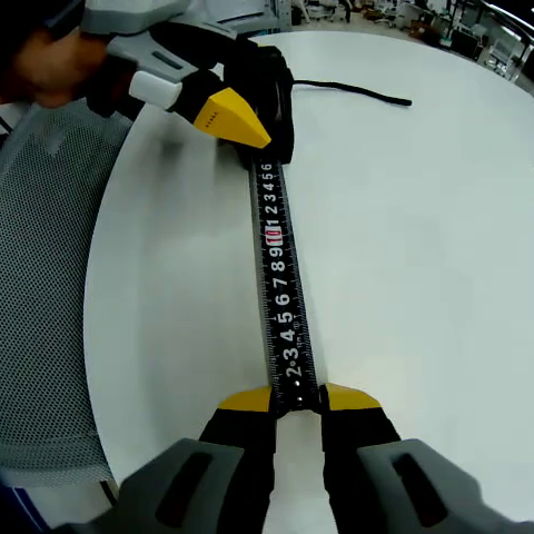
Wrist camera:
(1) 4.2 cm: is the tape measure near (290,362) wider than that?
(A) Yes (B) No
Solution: (B) No
